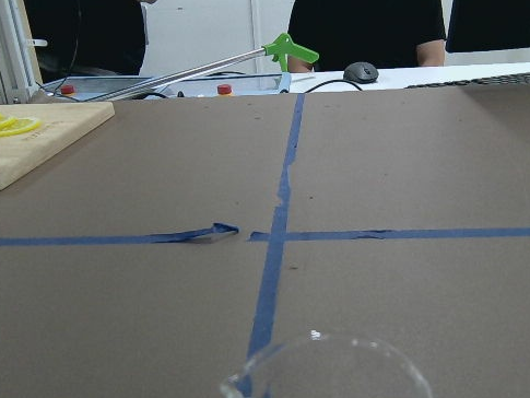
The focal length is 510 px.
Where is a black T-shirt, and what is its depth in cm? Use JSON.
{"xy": [350, 19], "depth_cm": 158.0}
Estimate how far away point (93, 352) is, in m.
0.235
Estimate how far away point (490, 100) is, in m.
0.607
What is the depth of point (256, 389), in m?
0.208
